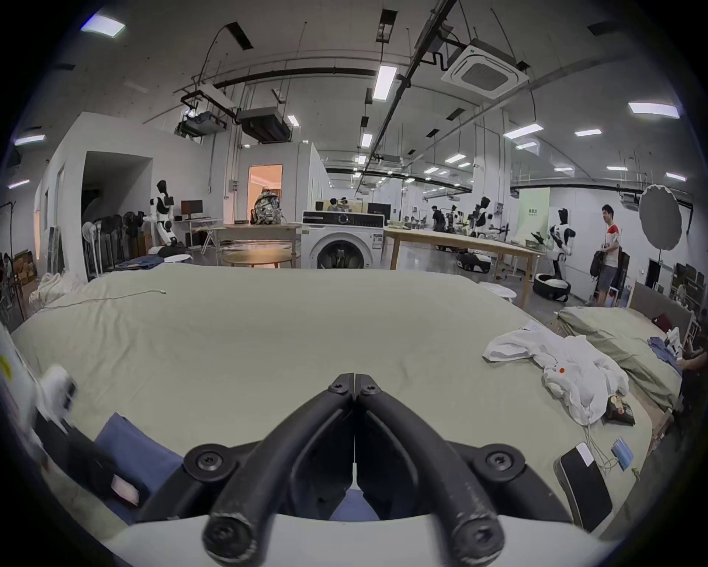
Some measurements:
Quick one: depth of pixel column 281, row 336 in meters? Leave out the unit.

0.4

Camera-to-pixel column 411, row 142 range in meters? Leave out the unit.

7.6

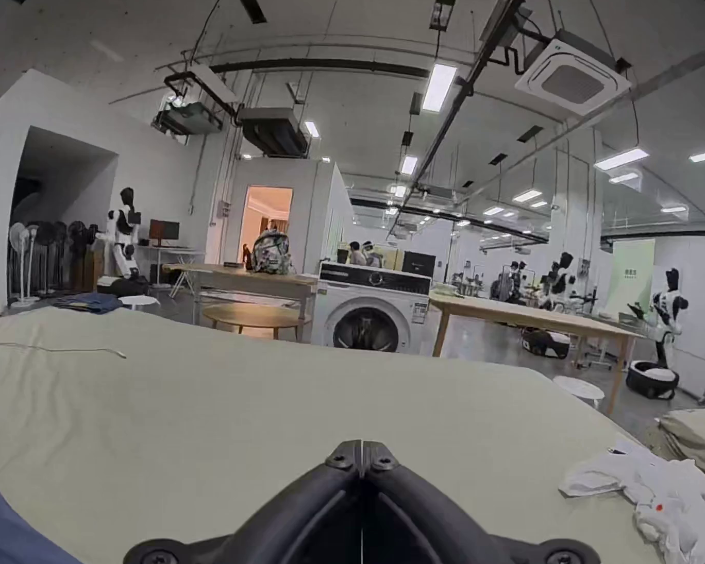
Quick one: depth of pixel column 371, row 438 in meters? Leave out the unit.

0.5

Camera-to-pixel column 370, row 378 range in meters? Leave out the unit.

0.8

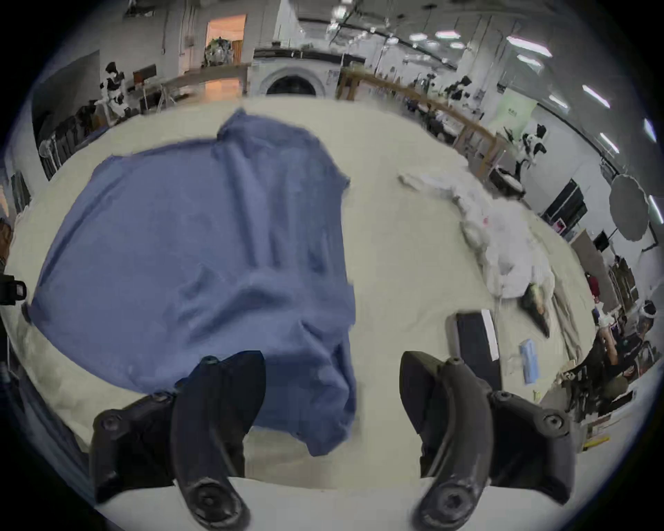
Quick one: depth of pixel column 364, row 269 in meters? Leave out the unit.

0.2

Camera-to-pixel column 364, row 152 range in meters? Leave out the unit.

0.4

